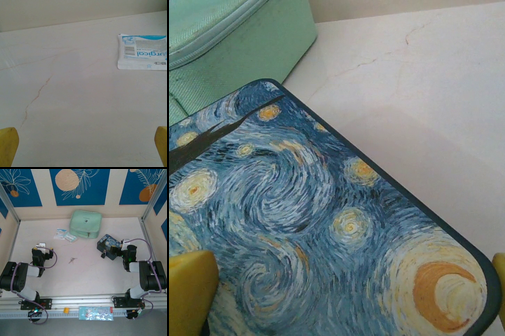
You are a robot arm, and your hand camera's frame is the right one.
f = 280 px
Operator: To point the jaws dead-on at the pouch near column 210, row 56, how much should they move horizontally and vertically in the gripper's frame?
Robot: 0.110 meters to the left and 0.055 meters up.
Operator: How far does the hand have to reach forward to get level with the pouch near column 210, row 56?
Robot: 0.158 meters.
